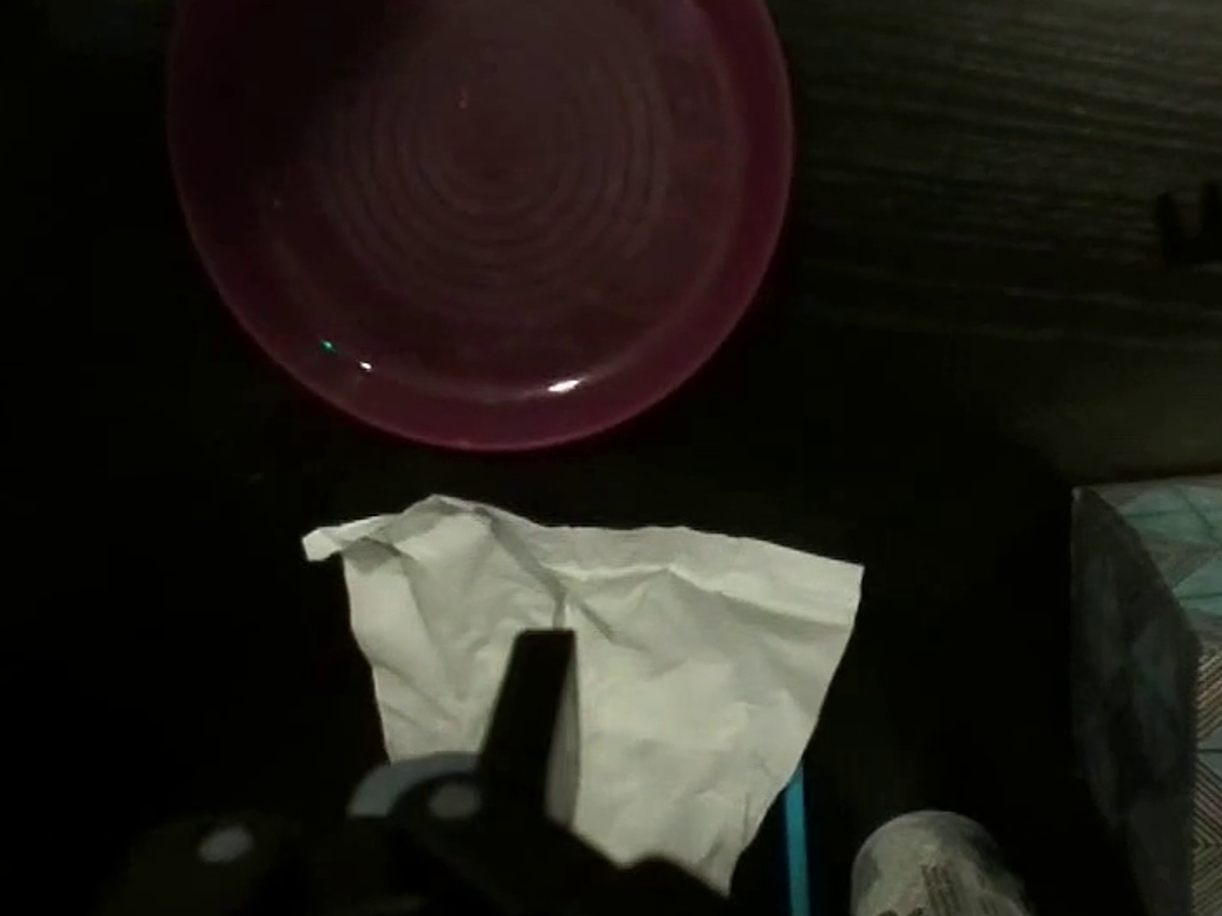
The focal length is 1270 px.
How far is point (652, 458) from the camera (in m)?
0.435
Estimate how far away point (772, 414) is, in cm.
42.8
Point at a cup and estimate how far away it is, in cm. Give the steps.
Location: (934, 890)
Endpoints: (850, 896), (1022, 887)
Size in the image = √((1022 - 850)² + (896 - 887)²) = 172 px
True size ≈ 6.0 cm
Depth = focal length · true size / size in the image = 1270 · 6.0 / 172 = 44.3 cm
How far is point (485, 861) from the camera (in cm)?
10.7
